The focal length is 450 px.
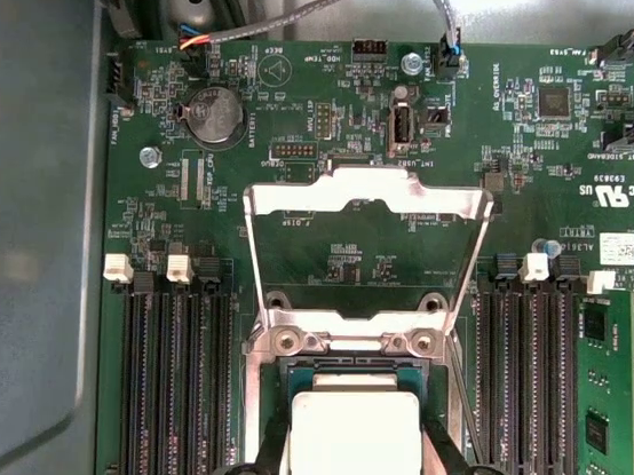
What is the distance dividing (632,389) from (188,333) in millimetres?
139

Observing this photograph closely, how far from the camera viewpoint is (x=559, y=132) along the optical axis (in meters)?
0.162

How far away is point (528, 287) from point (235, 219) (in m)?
0.105

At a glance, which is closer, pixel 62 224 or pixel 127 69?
pixel 62 224

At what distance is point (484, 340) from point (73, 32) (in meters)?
0.173

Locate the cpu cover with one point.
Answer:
(366, 192)

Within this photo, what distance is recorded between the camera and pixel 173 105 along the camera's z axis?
6.55 inches

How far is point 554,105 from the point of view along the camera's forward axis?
162 millimetres

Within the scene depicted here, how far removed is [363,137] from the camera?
165 millimetres

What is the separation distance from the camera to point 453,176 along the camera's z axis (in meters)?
0.162

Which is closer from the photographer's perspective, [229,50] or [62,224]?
[62,224]

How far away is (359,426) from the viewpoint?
0.144 m

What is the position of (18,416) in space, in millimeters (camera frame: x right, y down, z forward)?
(-82, 49, 125)

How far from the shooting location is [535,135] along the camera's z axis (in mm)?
162

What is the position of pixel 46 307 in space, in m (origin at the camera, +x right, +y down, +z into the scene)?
(-0.082, 0.021, 0.137)

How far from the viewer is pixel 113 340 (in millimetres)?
161

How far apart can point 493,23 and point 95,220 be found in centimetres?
17.1
